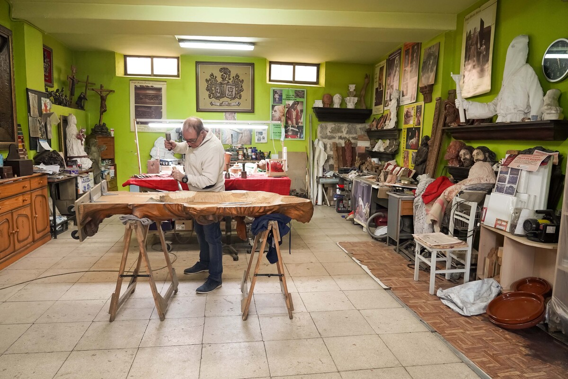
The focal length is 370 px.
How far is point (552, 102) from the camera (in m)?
3.275
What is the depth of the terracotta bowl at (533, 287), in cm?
325.6
